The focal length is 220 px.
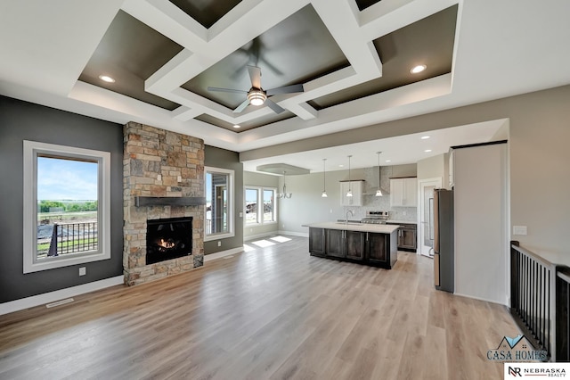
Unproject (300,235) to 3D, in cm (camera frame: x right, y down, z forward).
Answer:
(69, 203, 971)

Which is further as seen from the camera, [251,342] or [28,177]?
[28,177]

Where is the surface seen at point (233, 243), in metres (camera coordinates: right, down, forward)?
(-1.54, 1.60, 6.60)

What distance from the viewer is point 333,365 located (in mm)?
2111

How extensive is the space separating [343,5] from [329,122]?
242cm

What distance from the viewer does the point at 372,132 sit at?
170 inches

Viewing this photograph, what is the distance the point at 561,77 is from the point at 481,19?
1898 mm

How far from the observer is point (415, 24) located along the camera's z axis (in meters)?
2.23

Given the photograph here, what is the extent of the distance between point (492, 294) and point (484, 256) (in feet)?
1.92

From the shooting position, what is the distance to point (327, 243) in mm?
6000

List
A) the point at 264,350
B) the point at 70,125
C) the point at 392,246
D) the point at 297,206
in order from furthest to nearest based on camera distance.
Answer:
1. the point at 297,206
2. the point at 392,246
3. the point at 70,125
4. the point at 264,350

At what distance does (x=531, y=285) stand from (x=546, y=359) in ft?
2.97

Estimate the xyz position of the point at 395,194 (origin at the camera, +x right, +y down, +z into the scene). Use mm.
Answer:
(3709, 134, 7328)

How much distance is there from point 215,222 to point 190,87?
389 cm

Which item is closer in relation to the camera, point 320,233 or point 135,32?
point 135,32

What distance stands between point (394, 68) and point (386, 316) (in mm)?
3398

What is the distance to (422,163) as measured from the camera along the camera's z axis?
21.4ft

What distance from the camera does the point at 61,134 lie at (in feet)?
12.1

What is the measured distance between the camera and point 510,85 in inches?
111

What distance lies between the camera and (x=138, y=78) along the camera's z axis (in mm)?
3277

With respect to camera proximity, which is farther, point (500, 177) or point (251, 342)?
point (500, 177)

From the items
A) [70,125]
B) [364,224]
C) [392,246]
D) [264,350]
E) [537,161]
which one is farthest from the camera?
[364,224]

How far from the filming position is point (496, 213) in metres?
3.42
